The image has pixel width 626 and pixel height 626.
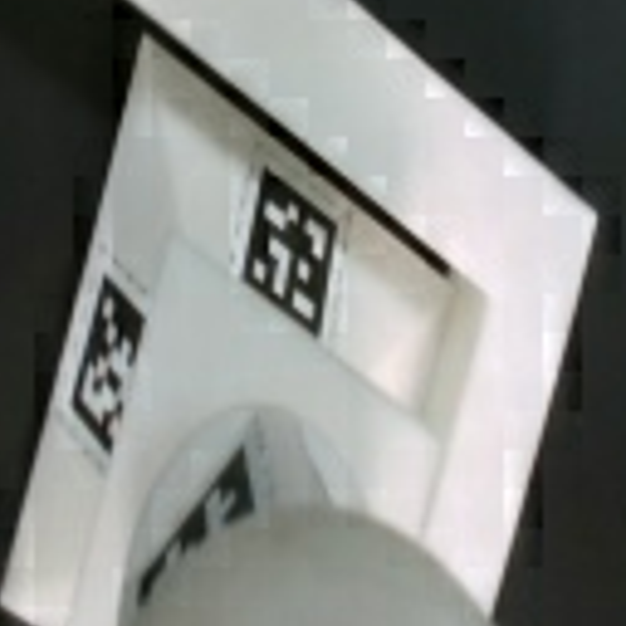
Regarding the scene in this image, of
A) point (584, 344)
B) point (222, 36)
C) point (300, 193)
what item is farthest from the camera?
point (584, 344)

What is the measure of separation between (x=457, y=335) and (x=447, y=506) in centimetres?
2.4

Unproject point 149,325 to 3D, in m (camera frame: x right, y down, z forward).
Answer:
(-0.029, 0.001, 0.138)

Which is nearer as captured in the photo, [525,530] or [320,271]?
[320,271]

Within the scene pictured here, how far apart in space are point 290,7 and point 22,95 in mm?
70

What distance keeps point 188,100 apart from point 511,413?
8.8cm

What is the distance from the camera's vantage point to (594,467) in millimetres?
220

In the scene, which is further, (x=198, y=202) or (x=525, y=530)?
(x=525, y=530)

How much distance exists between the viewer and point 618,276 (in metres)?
0.22

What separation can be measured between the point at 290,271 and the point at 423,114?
0.126 feet

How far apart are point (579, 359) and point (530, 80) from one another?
0.05 m

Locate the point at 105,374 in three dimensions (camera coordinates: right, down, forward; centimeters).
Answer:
(-4.9, 0.8, 18.3)

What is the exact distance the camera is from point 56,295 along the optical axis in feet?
0.64

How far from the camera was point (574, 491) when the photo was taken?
0.22 metres

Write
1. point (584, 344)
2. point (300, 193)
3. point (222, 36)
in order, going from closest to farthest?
1. point (222, 36)
2. point (300, 193)
3. point (584, 344)

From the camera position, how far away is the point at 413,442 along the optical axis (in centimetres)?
14.8

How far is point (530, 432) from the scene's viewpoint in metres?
0.19

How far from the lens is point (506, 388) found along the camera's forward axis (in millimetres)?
186

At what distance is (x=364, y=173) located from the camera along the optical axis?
0.566 ft

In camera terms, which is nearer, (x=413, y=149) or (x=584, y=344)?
(x=413, y=149)

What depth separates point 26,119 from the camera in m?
0.19

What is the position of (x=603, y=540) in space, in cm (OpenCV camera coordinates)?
(8.4, 3.7, 22.3)
